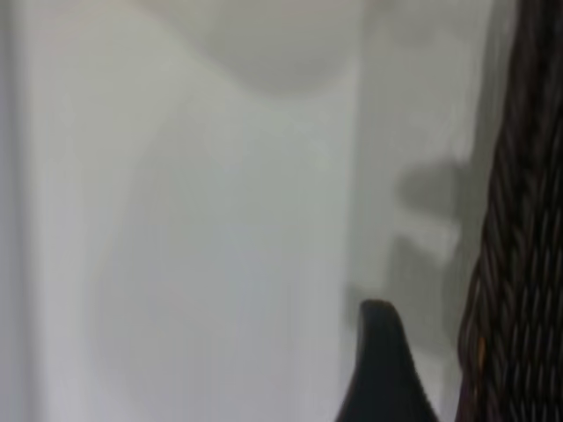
Question: Need the farther of the spot at (29, 19) and the spot at (294, 246) from the camera.
Answer: spot at (29, 19)

Question: Work out how far the spot at (259, 40) is from the camera's viewpoint. (Unit: millimeters) Just the number.
Answer: 293

Question: Pick the farther one: the spot at (137, 175) or the spot at (460, 278).
Answer: spot at (137, 175)

Question: How far is the spot at (253, 253) located from the spot at (137, 175)? (Unit: millimeters) Just the number.
Answer: 92

Question: How far does the spot at (157, 189) lie from the point of view of this shot? (Unit: millimeters) Just the number.
Answer: 340

Question: What's the depth of the spot at (253, 253) in this frame? (Unit: millimeters) Just the number.
Answer: 321

